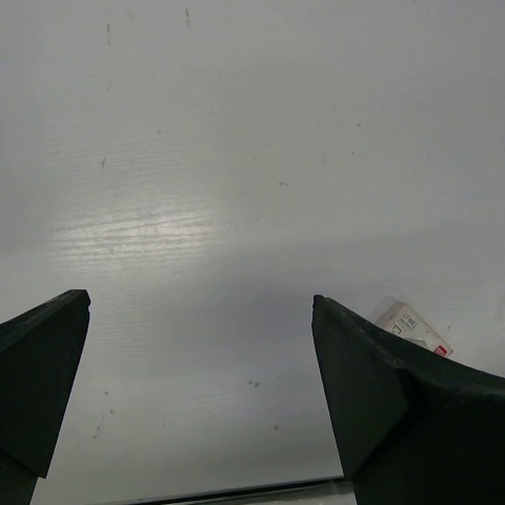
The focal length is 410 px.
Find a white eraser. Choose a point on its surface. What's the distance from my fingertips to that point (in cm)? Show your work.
Where the fingertips would meet: at (197, 302), depth: about 14.9 cm
White eraser: at (416, 326), depth: about 31.5 cm
Ahead = object depth - fingertip depth = 31.5 - 14.9 = 16.6 cm
Right of the fingertips: about 16.1 cm
Down from the fingertips: about 3.7 cm
Distance = sqrt(ahead^2 + right^2 + down^2) = sqrt(16.6^2 + 16.1^2 + 3.7^2) = 23.4 cm
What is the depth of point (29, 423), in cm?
10.4
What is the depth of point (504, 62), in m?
0.329
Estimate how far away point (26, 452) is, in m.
0.103
